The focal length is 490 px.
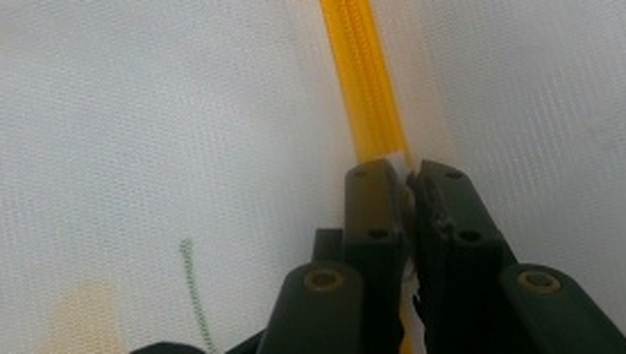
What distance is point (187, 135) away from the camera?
0.130 metres

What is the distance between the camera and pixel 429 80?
11.7 centimetres

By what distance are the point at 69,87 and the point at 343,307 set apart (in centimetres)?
10.1

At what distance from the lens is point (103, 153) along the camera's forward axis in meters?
0.131

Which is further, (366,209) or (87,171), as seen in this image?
(87,171)

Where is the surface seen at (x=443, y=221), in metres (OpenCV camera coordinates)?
(0.022, 0.007, 0.080)

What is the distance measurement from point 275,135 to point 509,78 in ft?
0.220

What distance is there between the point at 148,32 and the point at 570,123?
11.4cm

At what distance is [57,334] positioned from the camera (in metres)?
0.129

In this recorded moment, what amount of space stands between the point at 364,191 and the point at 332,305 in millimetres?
30

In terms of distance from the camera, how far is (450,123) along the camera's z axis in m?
0.119

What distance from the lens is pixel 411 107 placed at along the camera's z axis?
0.380 ft

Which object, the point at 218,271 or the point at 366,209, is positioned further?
the point at 218,271

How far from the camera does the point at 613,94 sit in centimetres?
12.8

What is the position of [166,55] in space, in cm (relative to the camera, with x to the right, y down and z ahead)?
(-3.7, -3.1, 13.1)

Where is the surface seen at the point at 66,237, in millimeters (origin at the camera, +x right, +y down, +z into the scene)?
(-62, 15, 130)

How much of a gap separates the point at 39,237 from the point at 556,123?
0.139 metres

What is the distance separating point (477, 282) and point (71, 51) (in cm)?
11.5

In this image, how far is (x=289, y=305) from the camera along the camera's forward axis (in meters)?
0.067

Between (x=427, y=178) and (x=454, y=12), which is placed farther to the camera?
(x=454, y=12)

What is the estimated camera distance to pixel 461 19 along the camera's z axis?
13.1 centimetres
